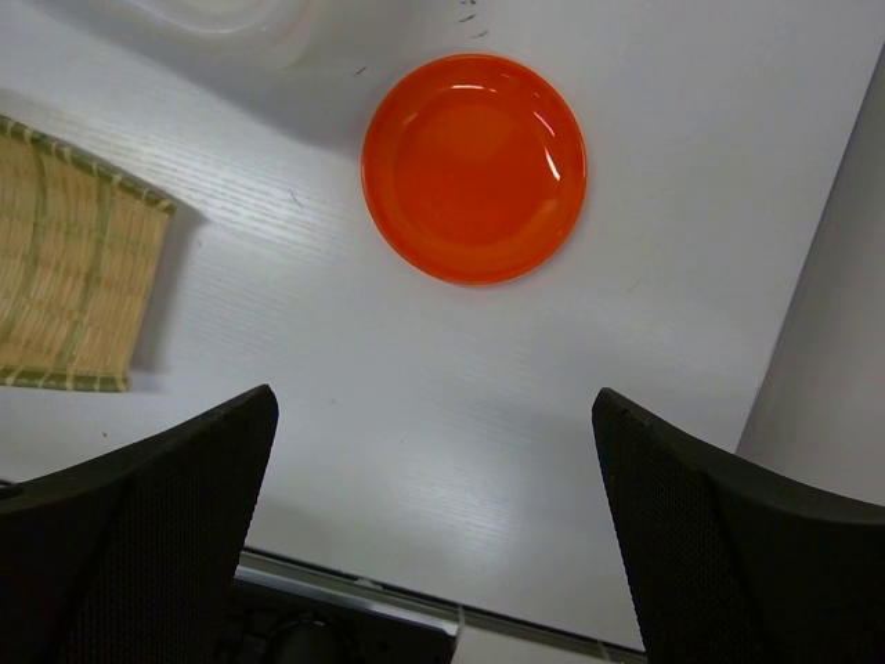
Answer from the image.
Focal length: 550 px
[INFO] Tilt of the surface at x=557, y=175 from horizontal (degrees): 11°
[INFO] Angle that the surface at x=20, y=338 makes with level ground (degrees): 16°
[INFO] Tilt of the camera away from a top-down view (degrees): 6°
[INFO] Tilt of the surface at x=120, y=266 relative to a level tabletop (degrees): 34°
